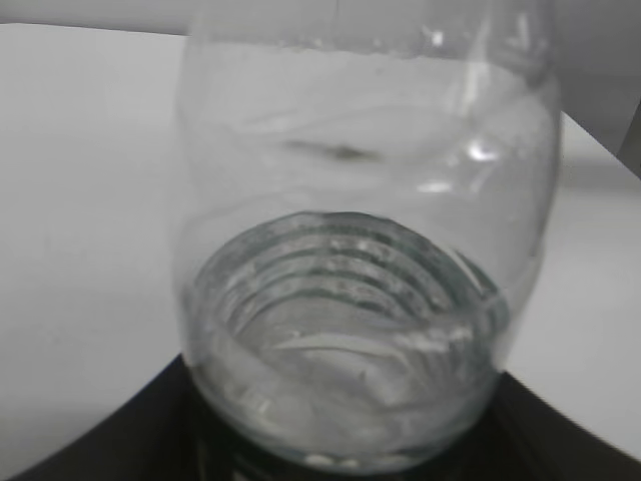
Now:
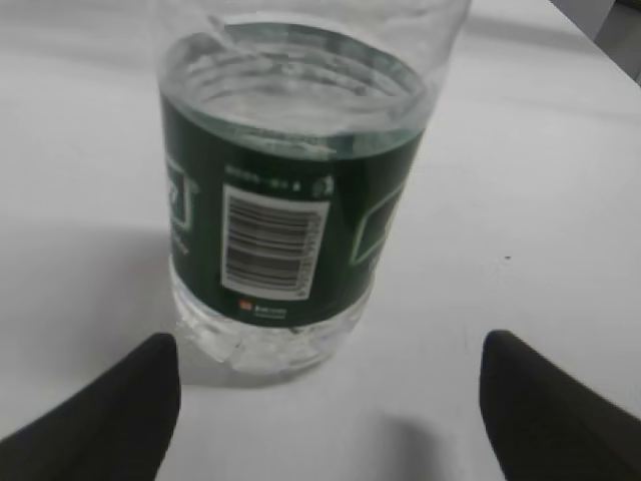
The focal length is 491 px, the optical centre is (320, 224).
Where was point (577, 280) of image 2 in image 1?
out of view
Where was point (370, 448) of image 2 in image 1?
out of view
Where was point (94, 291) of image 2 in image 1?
out of view
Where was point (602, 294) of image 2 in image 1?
out of view
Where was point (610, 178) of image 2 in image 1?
out of view
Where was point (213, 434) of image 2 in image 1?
out of view
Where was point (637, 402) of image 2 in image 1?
out of view
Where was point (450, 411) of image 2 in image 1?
out of view
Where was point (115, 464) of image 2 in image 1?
on the gripper
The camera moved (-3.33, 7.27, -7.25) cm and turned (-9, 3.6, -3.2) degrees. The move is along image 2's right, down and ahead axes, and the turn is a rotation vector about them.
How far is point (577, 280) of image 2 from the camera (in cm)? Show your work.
In image 1: out of view, so can't triangulate
Estimated depth ≈ 17.9 cm
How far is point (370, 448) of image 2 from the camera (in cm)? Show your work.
In image 1: out of view, so can't triangulate
Estimated depth ≈ 12.2 cm
